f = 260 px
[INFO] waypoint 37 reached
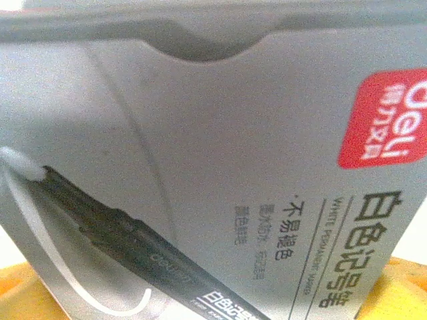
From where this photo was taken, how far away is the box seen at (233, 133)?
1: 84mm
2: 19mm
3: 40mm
3
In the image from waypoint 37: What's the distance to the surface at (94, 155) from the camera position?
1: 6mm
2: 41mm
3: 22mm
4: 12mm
2
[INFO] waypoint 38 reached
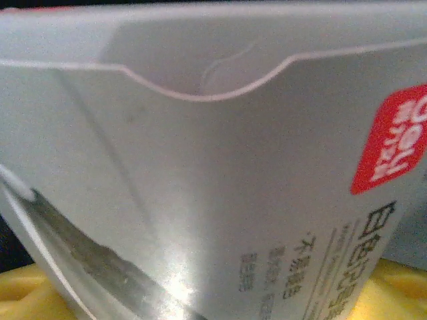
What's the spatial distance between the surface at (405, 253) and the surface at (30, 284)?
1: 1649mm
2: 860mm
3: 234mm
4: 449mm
3
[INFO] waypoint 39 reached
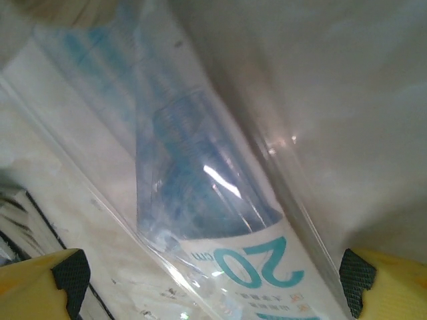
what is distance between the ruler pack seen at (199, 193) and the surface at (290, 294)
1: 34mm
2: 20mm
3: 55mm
3
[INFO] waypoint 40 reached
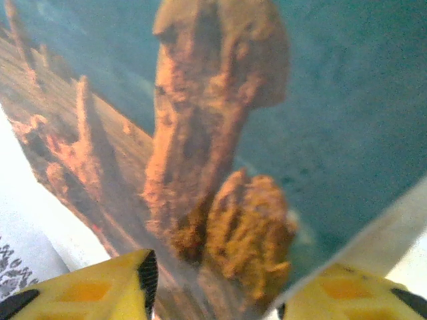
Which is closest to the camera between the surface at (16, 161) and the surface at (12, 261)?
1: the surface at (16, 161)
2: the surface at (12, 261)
1
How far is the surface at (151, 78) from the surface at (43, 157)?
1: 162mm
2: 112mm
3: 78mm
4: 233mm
2
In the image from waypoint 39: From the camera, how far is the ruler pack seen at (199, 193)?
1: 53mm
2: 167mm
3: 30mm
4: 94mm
4
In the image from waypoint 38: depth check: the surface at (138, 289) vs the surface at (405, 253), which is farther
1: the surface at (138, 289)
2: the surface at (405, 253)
2
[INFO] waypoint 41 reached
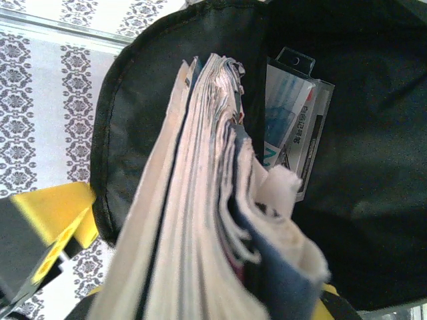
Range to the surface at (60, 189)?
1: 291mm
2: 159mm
2
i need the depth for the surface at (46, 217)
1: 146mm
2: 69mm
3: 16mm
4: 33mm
1
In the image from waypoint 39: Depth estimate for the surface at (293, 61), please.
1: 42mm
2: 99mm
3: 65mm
3
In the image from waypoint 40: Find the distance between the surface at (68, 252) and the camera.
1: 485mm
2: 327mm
2
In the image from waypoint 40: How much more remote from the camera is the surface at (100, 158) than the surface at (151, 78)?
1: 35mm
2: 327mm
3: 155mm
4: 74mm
1
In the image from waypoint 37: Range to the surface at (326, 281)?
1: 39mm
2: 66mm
2
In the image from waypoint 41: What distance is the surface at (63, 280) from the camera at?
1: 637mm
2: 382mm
1
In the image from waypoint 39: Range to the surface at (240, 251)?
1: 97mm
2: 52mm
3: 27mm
1
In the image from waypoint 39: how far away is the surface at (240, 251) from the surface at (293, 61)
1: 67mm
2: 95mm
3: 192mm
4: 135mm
1
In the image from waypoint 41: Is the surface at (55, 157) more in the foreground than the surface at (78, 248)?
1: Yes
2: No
2
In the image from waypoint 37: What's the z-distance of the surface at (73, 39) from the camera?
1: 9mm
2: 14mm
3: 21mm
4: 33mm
4
